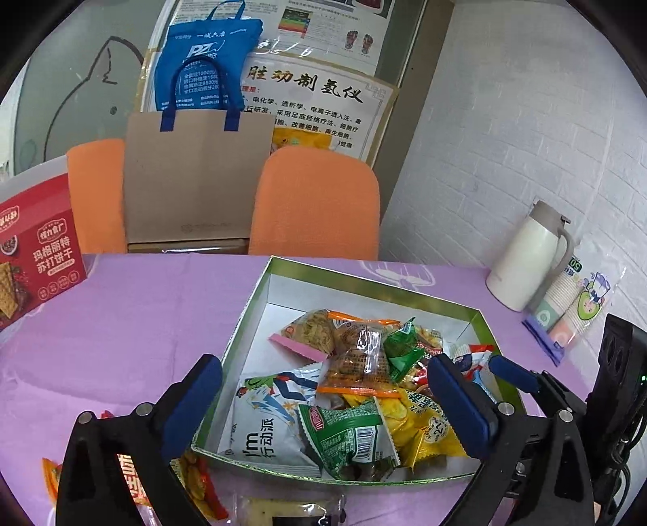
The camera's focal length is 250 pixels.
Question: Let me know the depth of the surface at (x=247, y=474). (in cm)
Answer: 14.2 centimeters

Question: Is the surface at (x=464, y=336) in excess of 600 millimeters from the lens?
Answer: no

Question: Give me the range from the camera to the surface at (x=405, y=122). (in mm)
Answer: 823 millimeters

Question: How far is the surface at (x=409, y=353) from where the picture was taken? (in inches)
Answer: 8.1 inches

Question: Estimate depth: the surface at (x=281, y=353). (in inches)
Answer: 9.6 inches

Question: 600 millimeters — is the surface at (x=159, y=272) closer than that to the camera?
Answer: yes

